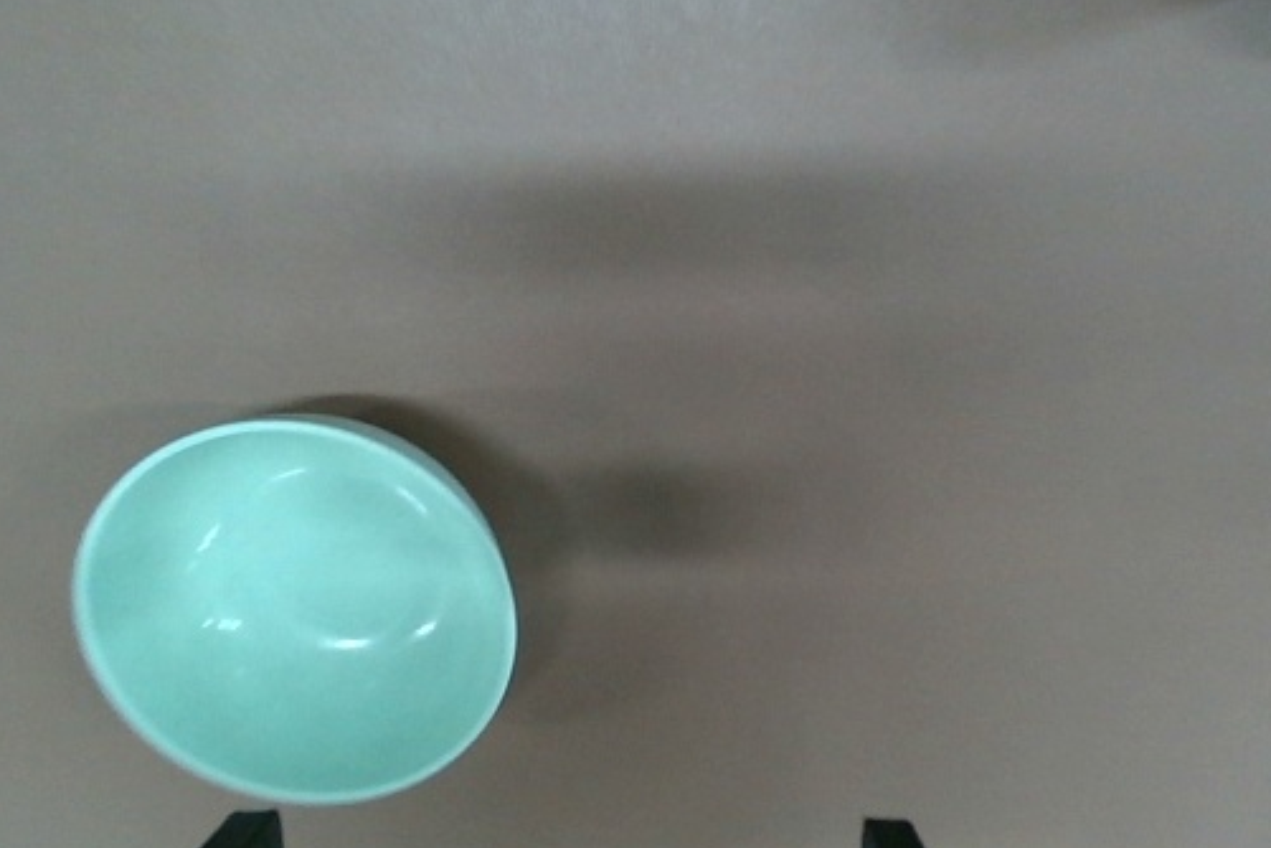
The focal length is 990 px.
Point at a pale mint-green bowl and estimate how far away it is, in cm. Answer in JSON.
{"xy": [293, 585], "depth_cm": 35.0}
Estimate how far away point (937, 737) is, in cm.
38.9
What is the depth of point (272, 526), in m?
0.340
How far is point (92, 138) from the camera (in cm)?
30.0
